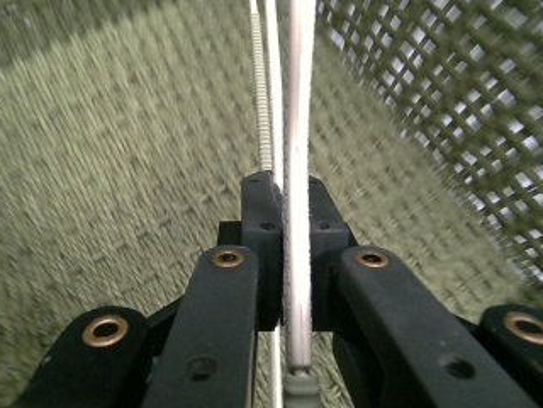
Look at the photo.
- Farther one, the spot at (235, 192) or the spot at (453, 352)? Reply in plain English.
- Probably the spot at (235, 192).
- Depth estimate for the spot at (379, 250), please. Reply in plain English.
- Around 8.3 cm.
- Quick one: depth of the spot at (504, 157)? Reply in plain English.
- About 20.5 cm.
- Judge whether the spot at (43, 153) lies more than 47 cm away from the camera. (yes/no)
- no
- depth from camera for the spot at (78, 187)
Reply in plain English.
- Depth: 20.9 cm.
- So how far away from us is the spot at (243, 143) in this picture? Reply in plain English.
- 23.4 cm from the camera.
